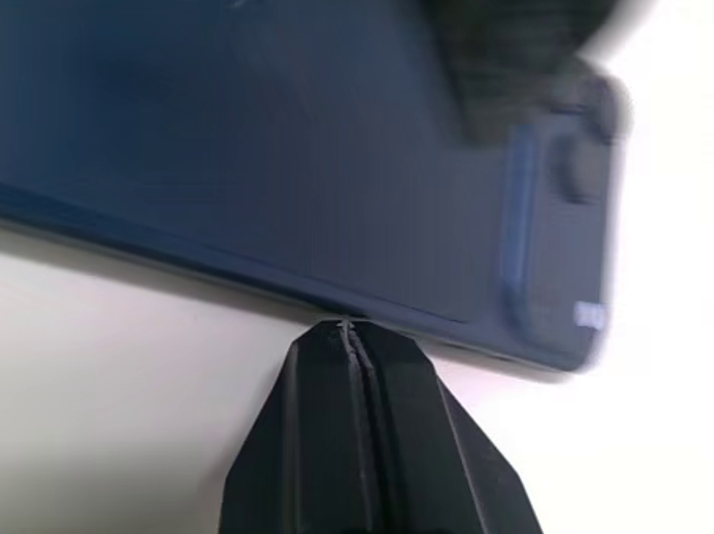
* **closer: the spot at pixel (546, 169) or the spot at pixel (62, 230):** the spot at pixel (62, 230)
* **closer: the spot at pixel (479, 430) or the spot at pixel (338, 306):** the spot at pixel (479, 430)
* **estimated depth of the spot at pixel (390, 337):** 83 millimetres
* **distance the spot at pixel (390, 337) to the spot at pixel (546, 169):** 91 millimetres
